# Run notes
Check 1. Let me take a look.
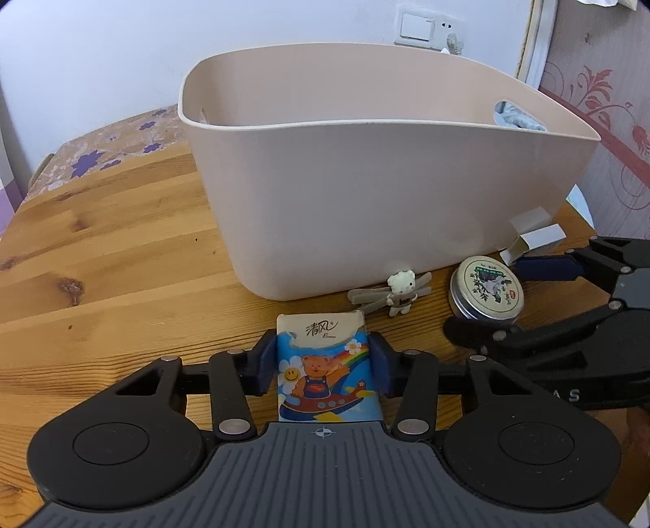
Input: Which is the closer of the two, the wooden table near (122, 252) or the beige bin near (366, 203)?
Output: The beige bin
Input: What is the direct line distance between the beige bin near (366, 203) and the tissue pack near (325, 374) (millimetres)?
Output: About 77 mm
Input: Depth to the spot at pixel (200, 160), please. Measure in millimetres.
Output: About 108 mm
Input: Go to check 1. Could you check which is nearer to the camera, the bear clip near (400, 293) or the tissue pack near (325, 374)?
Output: The tissue pack
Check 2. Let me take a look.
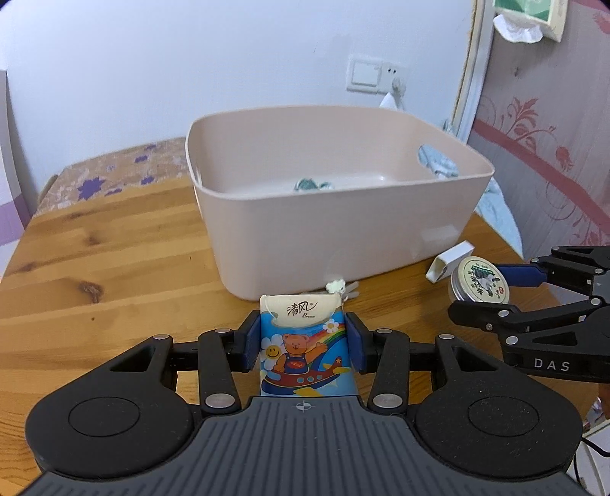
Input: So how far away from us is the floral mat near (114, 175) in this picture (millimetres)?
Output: About 412 mm
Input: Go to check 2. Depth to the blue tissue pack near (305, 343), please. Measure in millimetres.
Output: About 135 mm
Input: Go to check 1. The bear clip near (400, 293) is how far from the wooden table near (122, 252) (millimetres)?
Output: About 218 mm
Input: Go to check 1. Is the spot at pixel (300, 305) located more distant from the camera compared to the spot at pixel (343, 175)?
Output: Yes
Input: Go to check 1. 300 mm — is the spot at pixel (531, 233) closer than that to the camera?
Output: Yes
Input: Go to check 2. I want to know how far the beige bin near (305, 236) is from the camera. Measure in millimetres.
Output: About 198 mm
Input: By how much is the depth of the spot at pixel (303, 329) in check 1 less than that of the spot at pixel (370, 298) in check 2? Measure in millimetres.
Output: 118 mm
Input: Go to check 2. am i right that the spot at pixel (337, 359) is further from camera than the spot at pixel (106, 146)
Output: No
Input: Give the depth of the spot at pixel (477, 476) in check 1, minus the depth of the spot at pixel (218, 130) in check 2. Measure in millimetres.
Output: -260 mm
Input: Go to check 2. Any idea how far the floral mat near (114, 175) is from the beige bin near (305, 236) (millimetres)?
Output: About 419 mm
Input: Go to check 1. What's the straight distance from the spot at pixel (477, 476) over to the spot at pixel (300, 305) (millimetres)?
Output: About 152 mm
